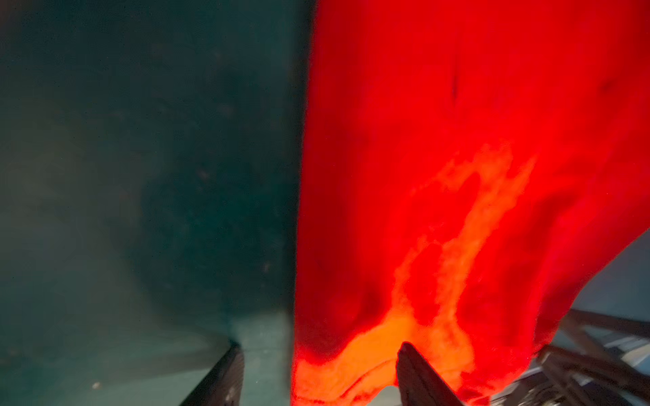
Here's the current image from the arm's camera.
closer: the point at x=255, y=51 or the point at x=284, y=390:
The point at x=255, y=51.
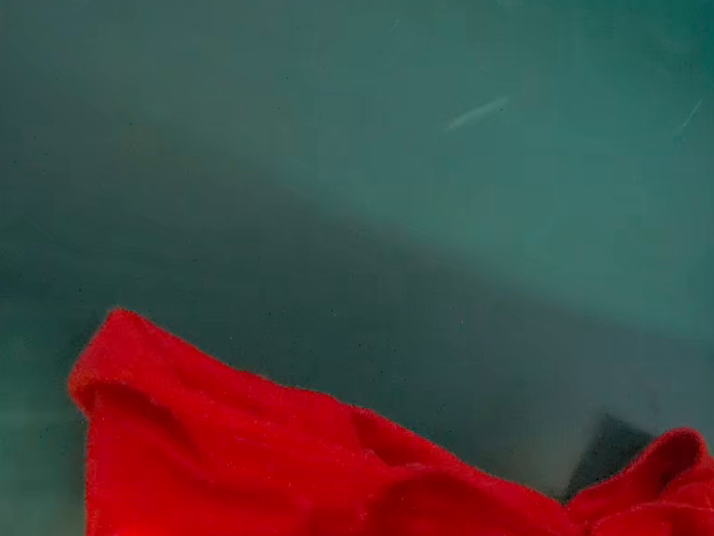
closer: the point at x=573, y=343 or the point at x=366, y=120:
The point at x=366, y=120.
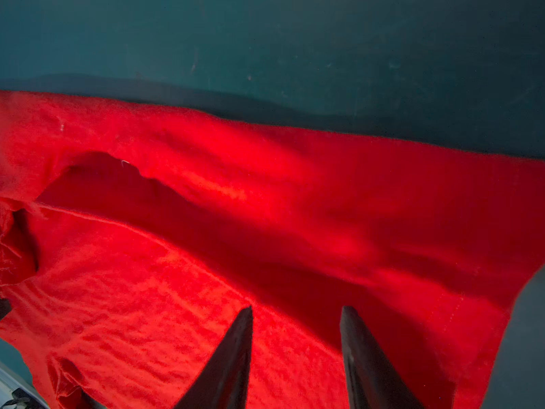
closer: the point at x=98, y=321 or the point at x=182, y=288:
The point at x=182, y=288.
